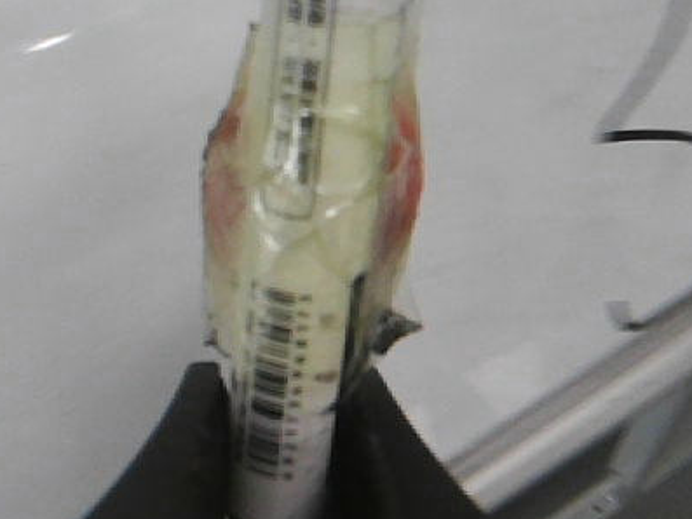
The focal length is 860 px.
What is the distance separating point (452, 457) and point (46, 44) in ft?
0.493

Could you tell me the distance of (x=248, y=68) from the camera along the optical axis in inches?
3.81

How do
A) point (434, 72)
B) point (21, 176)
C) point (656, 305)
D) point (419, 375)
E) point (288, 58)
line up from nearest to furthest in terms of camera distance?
point (288, 58) → point (21, 176) → point (434, 72) → point (419, 375) → point (656, 305)

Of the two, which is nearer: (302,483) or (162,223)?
(302,483)

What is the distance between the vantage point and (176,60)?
0.180 metres

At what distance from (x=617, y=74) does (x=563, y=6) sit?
0.084ft

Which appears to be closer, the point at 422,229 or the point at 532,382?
the point at 422,229

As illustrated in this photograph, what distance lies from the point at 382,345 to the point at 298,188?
0.034 metres

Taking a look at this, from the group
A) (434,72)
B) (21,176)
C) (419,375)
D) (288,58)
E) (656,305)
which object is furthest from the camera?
(656,305)

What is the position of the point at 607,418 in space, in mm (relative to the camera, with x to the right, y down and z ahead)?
(73, 44, 254)

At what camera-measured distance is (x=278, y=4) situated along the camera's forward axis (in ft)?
0.288

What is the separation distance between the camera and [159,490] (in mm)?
82

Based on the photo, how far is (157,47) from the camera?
177 millimetres

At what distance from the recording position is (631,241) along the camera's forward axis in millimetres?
246

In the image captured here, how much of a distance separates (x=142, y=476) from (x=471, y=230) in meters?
0.150

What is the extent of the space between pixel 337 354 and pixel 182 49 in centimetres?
10.4

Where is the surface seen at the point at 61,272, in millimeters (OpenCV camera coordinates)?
(-61, 3, 181)

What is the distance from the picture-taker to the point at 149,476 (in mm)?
85

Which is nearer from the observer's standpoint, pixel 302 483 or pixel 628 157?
pixel 302 483

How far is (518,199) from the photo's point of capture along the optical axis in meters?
0.226

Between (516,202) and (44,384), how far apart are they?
0.124m

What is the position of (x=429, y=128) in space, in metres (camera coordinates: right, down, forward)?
(0.020, -0.032, 0.209)

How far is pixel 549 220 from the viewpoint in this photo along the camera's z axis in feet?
0.760
